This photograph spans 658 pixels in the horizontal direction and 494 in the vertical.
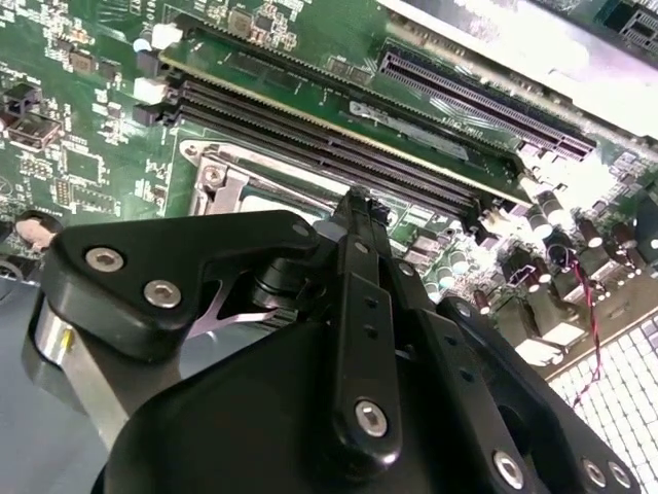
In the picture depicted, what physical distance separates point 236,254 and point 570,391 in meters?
0.197

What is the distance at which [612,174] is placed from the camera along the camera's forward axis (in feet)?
0.568

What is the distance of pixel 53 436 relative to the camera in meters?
0.188

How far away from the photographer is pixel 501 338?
0.365 feet

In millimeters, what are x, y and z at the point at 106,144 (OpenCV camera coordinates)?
(-96, -44, 176)

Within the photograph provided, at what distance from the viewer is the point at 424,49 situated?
0.467 feet

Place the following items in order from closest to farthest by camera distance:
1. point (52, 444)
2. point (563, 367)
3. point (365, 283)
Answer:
point (365, 283), point (52, 444), point (563, 367)

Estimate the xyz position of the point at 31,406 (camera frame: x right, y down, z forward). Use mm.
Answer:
(-142, 77, 193)

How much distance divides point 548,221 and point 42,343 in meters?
0.189

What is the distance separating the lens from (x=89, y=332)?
0.070 m

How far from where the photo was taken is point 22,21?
14.4cm

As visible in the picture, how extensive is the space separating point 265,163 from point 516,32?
0.389 ft

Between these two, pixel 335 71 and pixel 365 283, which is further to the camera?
pixel 335 71

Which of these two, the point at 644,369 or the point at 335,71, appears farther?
the point at 644,369

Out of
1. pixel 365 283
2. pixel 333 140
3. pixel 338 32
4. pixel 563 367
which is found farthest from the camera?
pixel 563 367

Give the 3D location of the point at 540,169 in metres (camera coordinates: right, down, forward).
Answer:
(0.091, -0.032, 0.173)

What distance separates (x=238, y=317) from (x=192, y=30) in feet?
0.323

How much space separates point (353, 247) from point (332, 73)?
2.90 inches

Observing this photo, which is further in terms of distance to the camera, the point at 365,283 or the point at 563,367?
the point at 563,367

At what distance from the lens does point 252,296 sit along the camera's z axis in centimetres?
10.8

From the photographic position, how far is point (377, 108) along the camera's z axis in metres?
0.151

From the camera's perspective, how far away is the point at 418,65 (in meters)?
0.138

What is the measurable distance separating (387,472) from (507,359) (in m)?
0.054
